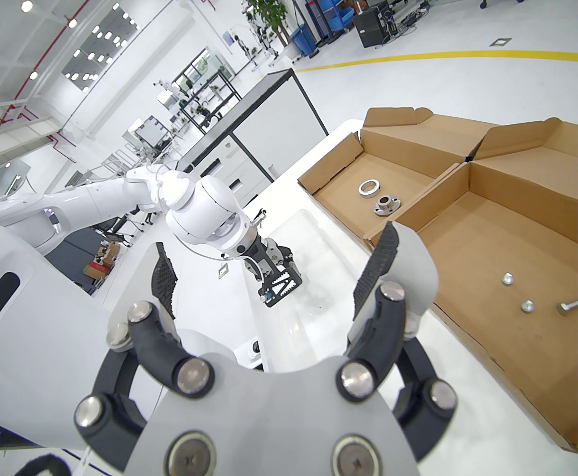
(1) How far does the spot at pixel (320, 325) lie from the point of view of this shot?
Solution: ~405 millimeters.
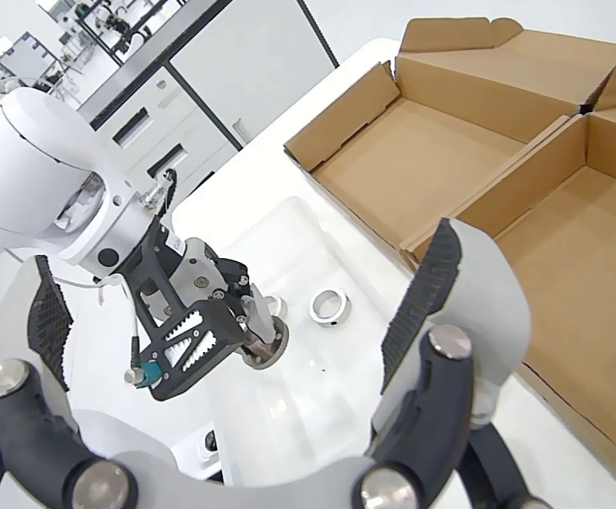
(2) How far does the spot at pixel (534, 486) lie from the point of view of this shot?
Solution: ~307 millimeters.
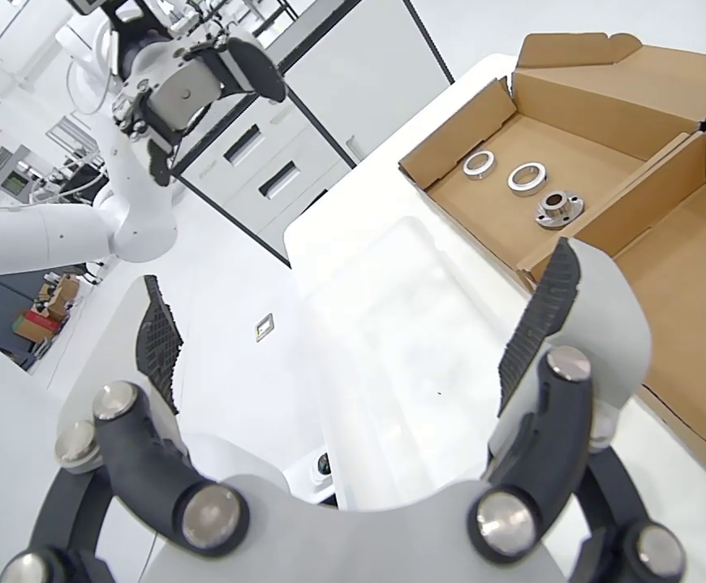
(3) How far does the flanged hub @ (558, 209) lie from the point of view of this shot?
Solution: ~443 millimeters.
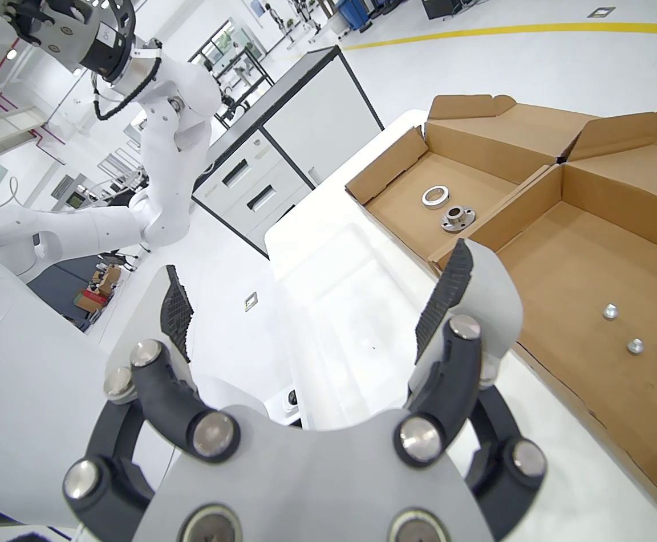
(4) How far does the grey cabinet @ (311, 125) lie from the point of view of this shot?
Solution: ~947 millimeters.
